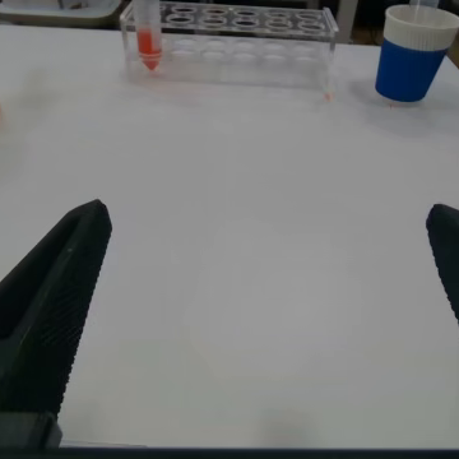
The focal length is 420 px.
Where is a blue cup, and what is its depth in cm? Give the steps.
Pixel: (421, 29)
Endpoints: (382, 49), (442, 58)
Apparent size = sqrt((442 - 382)^2 + (58 - 49)^2) = 61 px
True size: about 6.4 cm
Depth = focal length * true size / apparent size = 420 * 6.4 / 61 = 44.1 cm
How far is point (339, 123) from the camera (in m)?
0.450
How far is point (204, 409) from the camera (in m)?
0.224
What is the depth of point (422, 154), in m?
0.411
